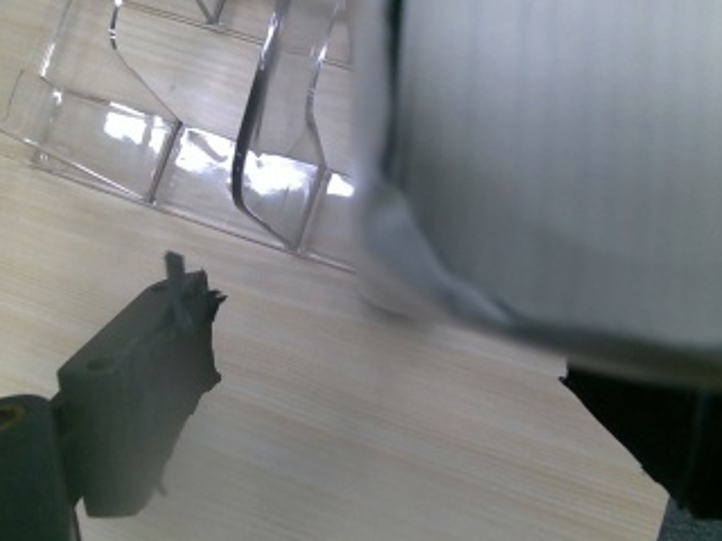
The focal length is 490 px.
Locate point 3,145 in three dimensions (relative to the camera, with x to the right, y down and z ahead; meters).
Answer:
(-0.195, -0.068, 0.259)

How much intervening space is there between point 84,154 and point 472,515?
270 millimetres

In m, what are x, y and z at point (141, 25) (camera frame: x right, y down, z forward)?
(-0.118, -0.132, 0.259)

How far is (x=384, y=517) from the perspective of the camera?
9.36 inches

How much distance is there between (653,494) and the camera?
23.2 cm

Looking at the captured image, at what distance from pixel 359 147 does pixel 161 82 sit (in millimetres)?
113

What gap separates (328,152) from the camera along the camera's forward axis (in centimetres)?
25.0

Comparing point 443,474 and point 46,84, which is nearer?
point 443,474

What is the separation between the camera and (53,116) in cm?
25.8

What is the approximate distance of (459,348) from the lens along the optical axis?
241 mm

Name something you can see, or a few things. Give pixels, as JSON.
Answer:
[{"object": "box", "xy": [601, 170]}]

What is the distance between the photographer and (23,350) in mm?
252

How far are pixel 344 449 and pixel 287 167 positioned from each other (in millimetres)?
144

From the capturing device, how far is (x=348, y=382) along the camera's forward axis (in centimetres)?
24.3

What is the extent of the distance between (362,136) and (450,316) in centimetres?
9.8

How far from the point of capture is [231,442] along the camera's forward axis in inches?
9.59

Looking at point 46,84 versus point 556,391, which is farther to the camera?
point 46,84
